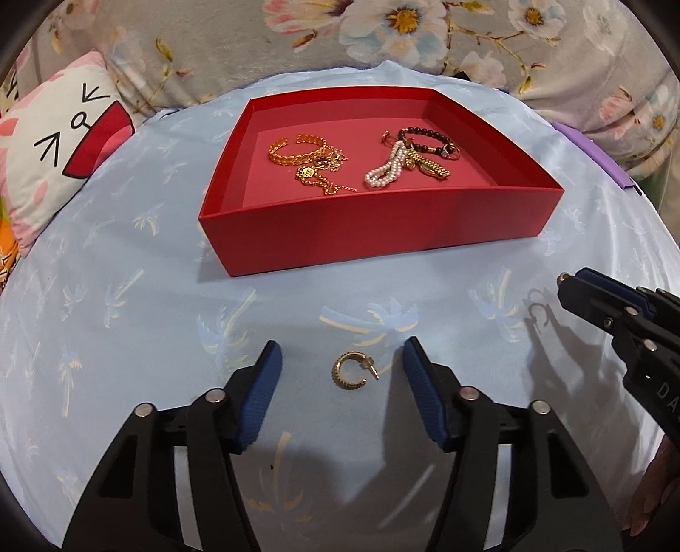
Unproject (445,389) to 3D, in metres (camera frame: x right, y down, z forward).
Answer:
(0.036, 0.039, 0.079)

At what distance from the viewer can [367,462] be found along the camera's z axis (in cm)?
9.2

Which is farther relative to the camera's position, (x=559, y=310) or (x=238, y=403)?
(x=559, y=310)

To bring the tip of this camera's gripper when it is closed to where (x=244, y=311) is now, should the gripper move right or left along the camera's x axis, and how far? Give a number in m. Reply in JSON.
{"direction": "left", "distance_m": 0.053}

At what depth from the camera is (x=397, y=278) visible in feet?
0.49

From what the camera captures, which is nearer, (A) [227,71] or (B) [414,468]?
(B) [414,468]

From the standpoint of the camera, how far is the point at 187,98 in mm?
402

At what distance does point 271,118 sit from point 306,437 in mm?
331

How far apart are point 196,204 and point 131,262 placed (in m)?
0.08

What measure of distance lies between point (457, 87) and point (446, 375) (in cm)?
50.6

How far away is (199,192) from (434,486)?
279 millimetres

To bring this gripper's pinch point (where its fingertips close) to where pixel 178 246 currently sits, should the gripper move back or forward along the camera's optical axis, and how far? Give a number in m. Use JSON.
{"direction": "forward", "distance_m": 0.041}

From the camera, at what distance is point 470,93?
348 millimetres

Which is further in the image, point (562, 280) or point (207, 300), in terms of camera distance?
point (207, 300)

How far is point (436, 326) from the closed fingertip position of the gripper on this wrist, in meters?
0.05

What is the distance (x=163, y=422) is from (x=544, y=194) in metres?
0.24

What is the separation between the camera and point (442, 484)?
0.08 meters

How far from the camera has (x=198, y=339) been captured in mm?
128

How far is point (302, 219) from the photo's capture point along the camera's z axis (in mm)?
126

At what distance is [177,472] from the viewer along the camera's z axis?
8.3 centimetres

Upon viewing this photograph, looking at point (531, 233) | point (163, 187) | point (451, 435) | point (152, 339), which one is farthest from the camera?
point (163, 187)

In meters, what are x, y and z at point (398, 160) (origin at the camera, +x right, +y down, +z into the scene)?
(0.050, -0.100, 0.207)

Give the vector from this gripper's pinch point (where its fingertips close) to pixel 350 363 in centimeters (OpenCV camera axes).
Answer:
(0.5, 0.7, -1.0)

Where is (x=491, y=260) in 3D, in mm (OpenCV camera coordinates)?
(103, -11, 157)

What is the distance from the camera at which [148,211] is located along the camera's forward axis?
0.671ft

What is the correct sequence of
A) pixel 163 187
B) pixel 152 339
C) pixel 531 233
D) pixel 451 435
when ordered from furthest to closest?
pixel 163 187 > pixel 531 233 > pixel 152 339 > pixel 451 435

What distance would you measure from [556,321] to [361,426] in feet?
0.46
